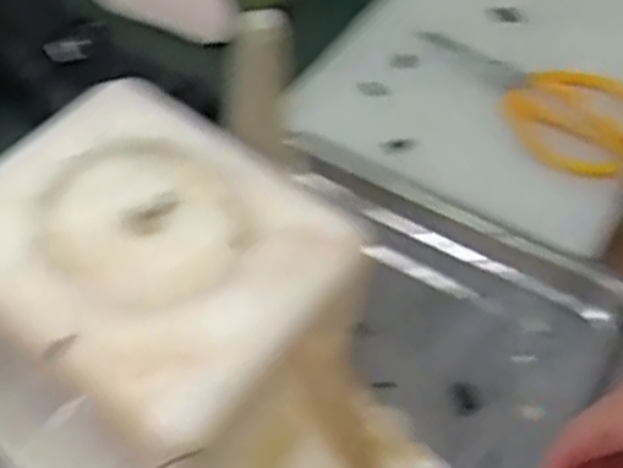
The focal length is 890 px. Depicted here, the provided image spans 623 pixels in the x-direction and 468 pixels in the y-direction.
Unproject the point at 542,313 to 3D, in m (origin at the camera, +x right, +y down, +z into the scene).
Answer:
(0.141, 0.048, 0.554)

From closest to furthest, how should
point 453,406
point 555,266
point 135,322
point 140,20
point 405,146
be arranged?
1. point 135,322
2. point 453,406
3. point 555,266
4. point 405,146
5. point 140,20

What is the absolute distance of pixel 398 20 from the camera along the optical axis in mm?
743

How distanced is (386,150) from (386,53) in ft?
0.328

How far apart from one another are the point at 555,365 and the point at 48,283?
12.31 inches

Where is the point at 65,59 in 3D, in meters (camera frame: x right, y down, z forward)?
(-0.192, -0.136, 0.686)

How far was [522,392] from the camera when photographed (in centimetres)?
51.7

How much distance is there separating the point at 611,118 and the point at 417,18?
18.2cm

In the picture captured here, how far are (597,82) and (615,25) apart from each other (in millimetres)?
131

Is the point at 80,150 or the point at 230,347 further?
the point at 80,150

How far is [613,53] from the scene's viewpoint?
30.67 inches

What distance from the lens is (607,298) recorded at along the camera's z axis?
1.800 feet

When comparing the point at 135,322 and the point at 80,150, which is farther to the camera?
the point at 80,150

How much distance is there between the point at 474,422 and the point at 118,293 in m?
0.250

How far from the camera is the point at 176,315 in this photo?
33.2 centimetres

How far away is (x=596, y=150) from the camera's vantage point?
638 millimetres

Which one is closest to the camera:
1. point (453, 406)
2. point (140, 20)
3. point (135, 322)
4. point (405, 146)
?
point (135, 322)

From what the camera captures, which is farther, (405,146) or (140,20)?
(140,20)

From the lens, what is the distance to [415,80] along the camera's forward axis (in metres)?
0.684

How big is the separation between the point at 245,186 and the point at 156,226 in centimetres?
4.3

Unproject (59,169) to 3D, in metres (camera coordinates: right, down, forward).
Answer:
(-0.104, -0.026, 0.362)

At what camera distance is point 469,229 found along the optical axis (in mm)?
577

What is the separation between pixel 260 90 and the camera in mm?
440
